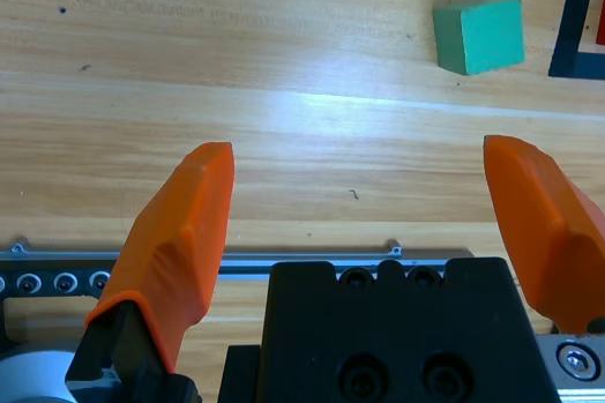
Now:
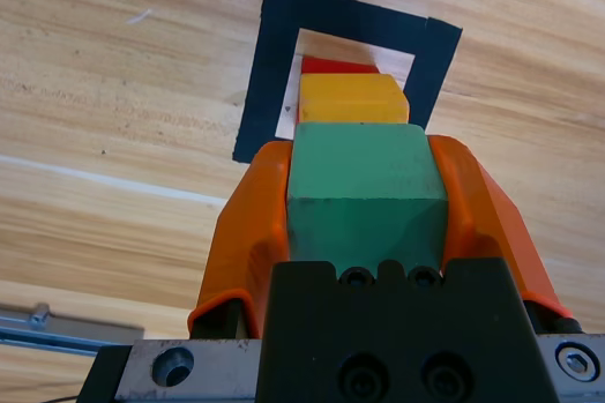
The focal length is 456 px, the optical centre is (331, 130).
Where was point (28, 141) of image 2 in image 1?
[404, 83]
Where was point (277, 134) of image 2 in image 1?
[579, 49]
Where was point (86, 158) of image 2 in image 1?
[444, 92]
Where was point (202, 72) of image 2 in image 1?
[533, 6]
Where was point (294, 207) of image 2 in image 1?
out of view
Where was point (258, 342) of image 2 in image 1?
on the gripper
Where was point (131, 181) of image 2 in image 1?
[475, 107]
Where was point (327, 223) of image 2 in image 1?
out of view
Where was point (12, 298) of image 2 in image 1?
[367, 239]
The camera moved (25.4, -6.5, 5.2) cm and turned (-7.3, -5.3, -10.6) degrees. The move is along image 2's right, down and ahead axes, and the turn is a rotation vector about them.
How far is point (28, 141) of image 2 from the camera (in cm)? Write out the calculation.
In image 1: (404, 83)
Lens distortion: small
Without the rotation = (404, 83) rotated by (7.3, 5.3, 10.6) degrees = (463, 41)
Disparity in x = 463 - 28 = 435 px
Pixels from centre = 463 - 331 = 132 px
Depth = (focal length * move right - pixels from centre * move ahead) / disparity = (456 * 25.4 - 132 * 5.2) / 435 = (11582.4 - 686.4) / 435 = 10896 / 435 = 25.0 cm
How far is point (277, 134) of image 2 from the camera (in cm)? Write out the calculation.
In image 1: (579, 49)
Lens distortion: small
Without the rotation = (579, 49) rotated by (7.3, 5.3, 10.6) degrees = (662, 37)
Disparity in x = 662 - 277 = 385 px
Pixels from centre = 662 - 331 = 331 px
Depth = (focal length * move right - pixels from centre * move ahead) / disparity = (456 * 25.4 - 331 * 5.2) / 385 = (11582.4 - 1721.2) / 385 = 9861.2 / 385 = 25.6 cm
